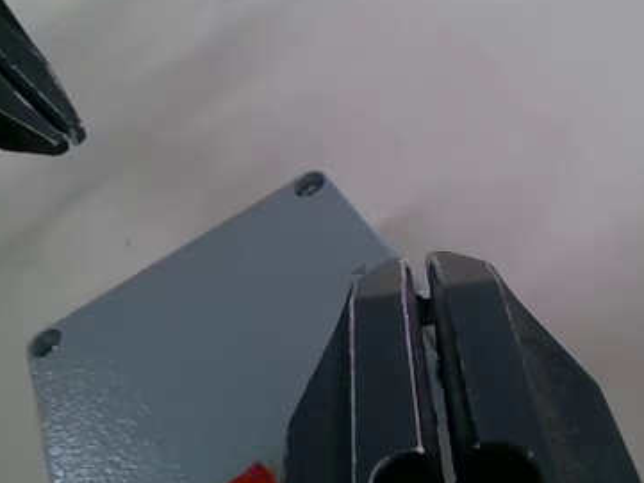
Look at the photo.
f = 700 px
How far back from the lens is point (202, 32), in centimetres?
33.3 centimetres
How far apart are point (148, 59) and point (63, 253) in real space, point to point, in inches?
4.7 inches
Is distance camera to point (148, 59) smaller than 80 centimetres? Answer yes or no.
yes
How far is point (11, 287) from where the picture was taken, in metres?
0.243 metres
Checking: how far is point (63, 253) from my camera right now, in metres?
0.248 metres
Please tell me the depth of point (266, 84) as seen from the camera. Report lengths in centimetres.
28.8 centimetres
